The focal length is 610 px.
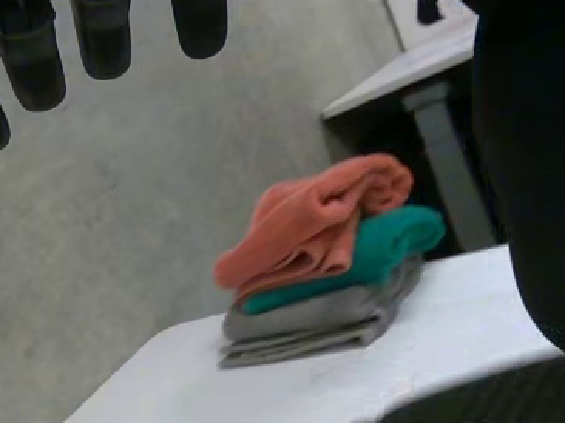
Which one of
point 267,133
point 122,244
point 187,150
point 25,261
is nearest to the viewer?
point 25,261

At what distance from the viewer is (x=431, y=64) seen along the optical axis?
173.7 cm

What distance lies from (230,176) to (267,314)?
67.7cm

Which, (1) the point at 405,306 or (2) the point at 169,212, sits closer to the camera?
(1) the point at 405,306

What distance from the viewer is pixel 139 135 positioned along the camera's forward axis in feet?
3.573

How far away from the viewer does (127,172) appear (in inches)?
40.62

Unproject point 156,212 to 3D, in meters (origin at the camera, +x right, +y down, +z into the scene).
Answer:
(-0.224, 0.002, 1.067)

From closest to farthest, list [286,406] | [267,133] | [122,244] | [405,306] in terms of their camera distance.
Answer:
[286,406] → [405,306] → [122,244] → [267,133]

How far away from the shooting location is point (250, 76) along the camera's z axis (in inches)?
59.47

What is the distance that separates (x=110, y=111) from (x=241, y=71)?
0.509m

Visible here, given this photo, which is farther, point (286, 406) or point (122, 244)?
point (122, 244)

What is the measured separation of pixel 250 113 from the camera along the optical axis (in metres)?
1.461

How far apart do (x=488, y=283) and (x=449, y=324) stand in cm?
8.0

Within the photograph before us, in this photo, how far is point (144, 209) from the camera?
1.040 m

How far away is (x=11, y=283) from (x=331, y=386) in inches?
18.03

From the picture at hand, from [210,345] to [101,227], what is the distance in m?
0.279

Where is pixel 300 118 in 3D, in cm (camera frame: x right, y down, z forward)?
(4.4, -24.9, 169.4)

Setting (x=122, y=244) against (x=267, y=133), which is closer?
(x=122, y=244)

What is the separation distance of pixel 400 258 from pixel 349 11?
1835mm

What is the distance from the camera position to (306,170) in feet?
5.369

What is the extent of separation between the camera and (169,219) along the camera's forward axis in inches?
42.93

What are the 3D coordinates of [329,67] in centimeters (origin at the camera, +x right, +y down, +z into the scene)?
(14.1, -44.5, 197.3)

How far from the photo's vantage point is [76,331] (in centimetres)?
83.8
